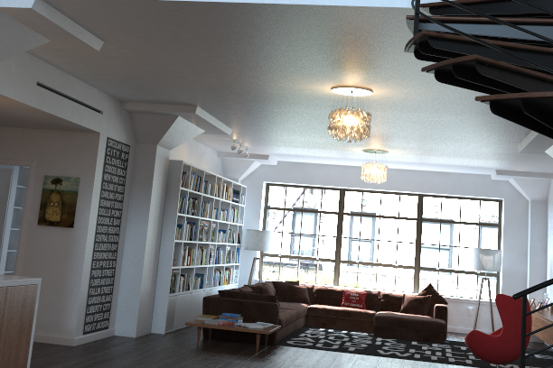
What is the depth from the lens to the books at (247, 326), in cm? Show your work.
Edges: (234, 326), (262, 326)
Actual size parallel to the image plane ≈ 35.3 cm
Size in pixels = 262 - 234 = 28 px
Focal length ≈ 800 px
Depth = focal length * actual size / size in pixels = 800 * 35.3 / 28 = 1008.6 cm
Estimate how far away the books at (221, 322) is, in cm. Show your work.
Edges: (204, 321), (235, 323)
Actual size parallel to the image plane ≈ 39.7 cm
Size in pixels = sqrt((235 - 204)^2 + (323 - 321)^2) = 31 px
Depth = focal length * actual size / size in pixels = 800 * 39.7 / 31 = 1024.5 cm
